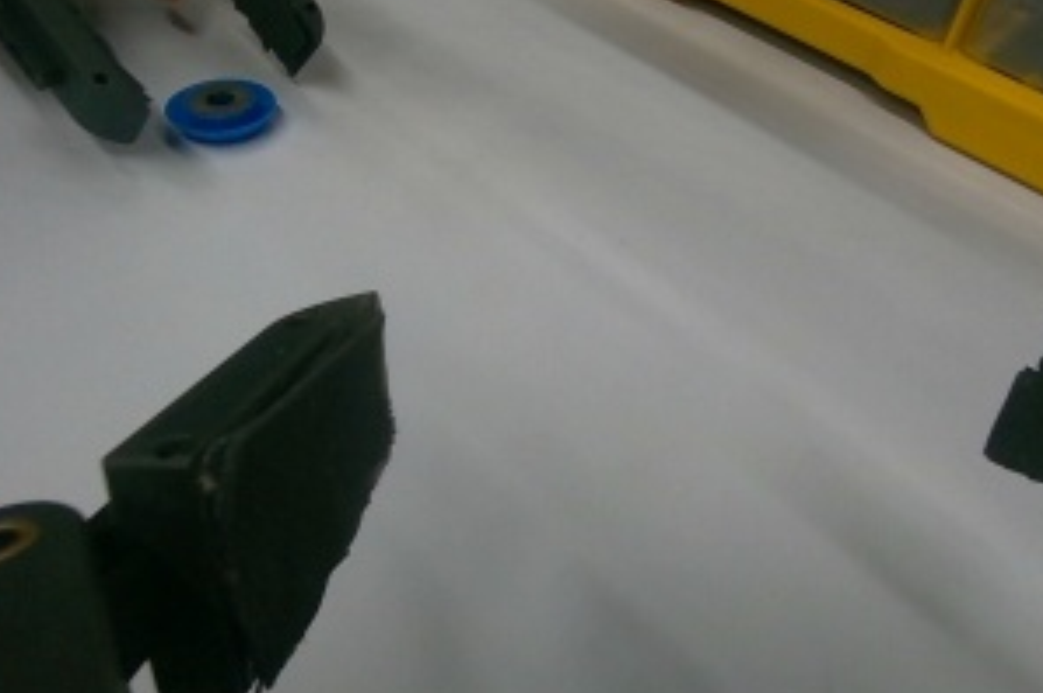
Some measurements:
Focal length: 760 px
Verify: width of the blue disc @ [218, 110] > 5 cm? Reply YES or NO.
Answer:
NO
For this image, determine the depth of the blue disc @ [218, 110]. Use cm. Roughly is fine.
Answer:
22
